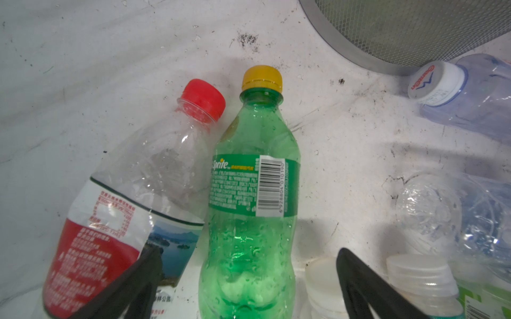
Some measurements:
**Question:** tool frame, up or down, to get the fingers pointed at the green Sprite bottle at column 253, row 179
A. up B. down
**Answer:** A.

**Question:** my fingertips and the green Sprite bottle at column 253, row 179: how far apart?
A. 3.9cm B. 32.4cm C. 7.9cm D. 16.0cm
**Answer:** A.

